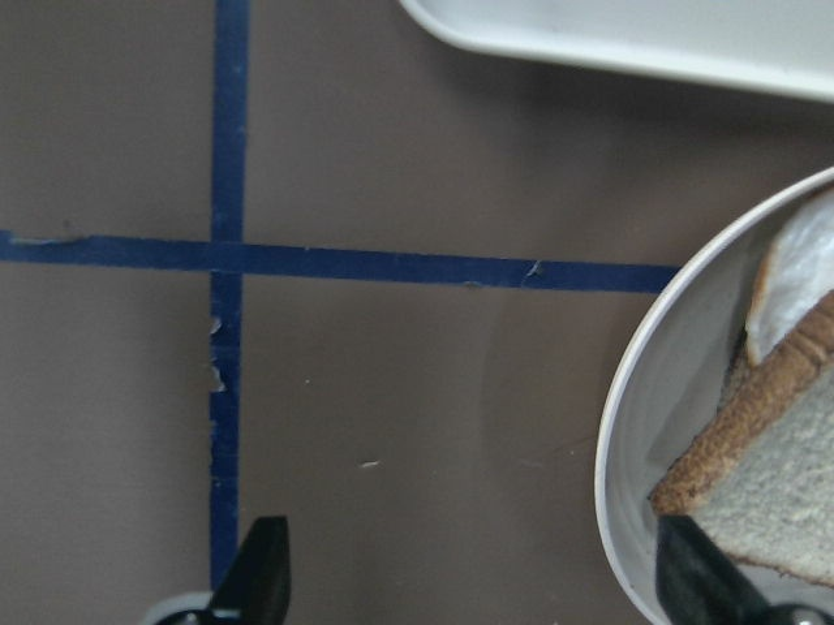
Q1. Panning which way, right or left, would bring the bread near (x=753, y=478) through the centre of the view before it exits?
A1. right

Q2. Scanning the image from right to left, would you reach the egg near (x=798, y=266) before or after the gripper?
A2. before

